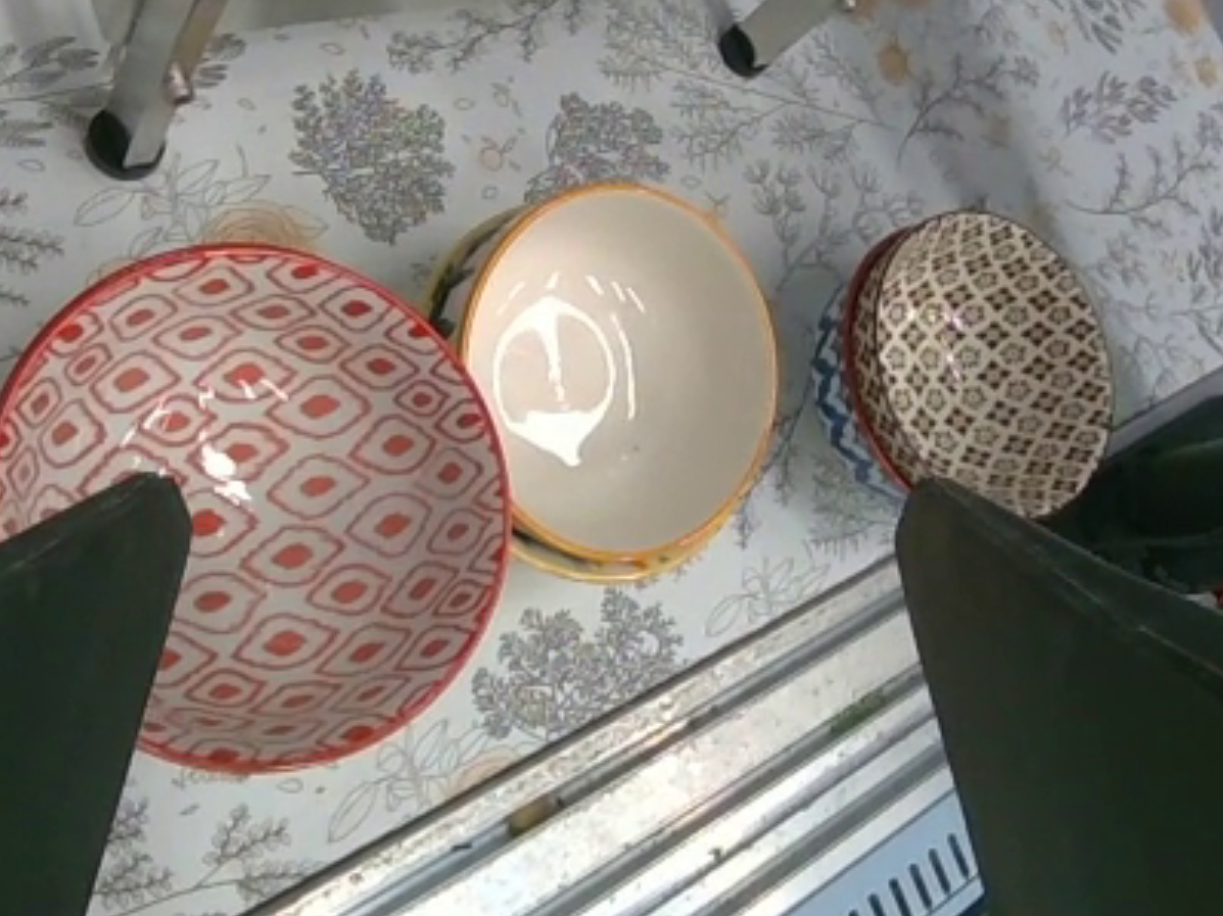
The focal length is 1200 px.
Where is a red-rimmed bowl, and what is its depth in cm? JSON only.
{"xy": [326, 436], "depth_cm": 31.7}
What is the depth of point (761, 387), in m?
0.38
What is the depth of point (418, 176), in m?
0.42
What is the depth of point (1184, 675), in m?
0.09
